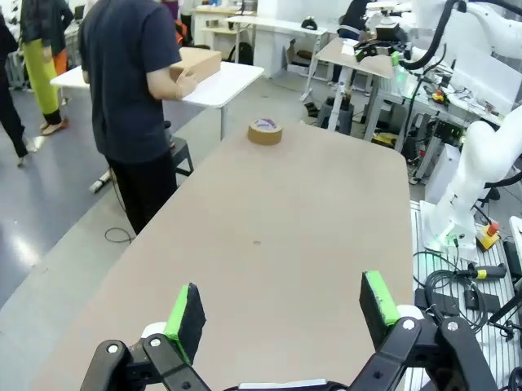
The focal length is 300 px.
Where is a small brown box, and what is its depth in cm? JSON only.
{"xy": [204, 63], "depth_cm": 130.3}
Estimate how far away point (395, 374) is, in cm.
7.1
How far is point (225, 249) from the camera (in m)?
0.599
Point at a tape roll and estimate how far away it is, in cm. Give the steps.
Location: (265, 132)
Edges: (248, 132), (281, 132)
Size in pixels = 281 - 248 = 33 px
Physical size: about 10.4 cm
Depth = focal length * physical size / size in pixels = 300 * 10.4 / 33 = 94.5 cm
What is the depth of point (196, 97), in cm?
117.3
